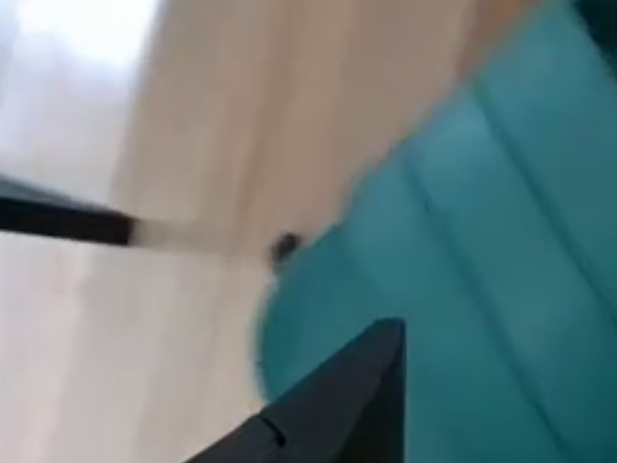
**Question:** Say the depth of the ribbed strap at 518,305. Round it.
**Answer:** It's about 14 cm away.

**Question:** What is the depth value of the spot at pixel 247,183? Round it.
**Answer:** The spot at pixel 247,183 sits about 28 cm away.

**Question:** Distance from camera to the spot at pixel 20,46 minus distance to the spot at pixel 334,216: what is it? Round it.
**Answer:** About 11 cm.

**Question:** Given the spot at pixel 119,331 and the spot at pixel 353,64, return the one farther from the camera.
**Answer:** The spot at pixel 119,331 lies farther out.

